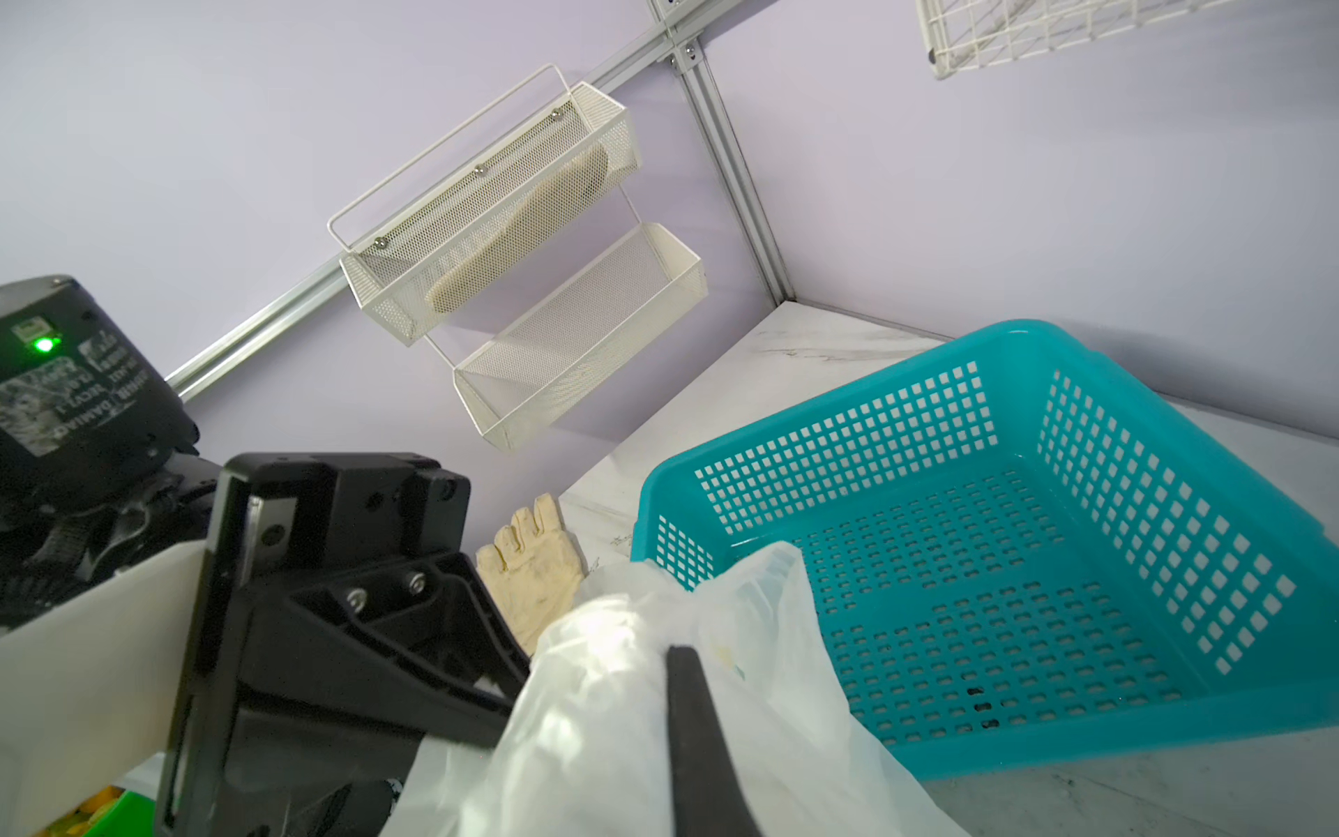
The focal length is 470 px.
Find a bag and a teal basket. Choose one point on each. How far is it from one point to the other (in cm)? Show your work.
Bag: pixel (574, 774), depth ~ 6.6 cm
Teal basket: pixel (1076, 594), depth ~ 31.0 cm
Gap in the image plane ~ 29.5 cm
Depth gap = 31.0 - 6.6 = 24.4 cm
Distance = sqrt(gap in the image plane**2 + depth gap**2) = sqrt(29.5**2 + 24.4**2) = 38.3 cm
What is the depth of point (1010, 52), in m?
0.191
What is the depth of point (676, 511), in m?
0.453
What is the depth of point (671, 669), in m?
0.084
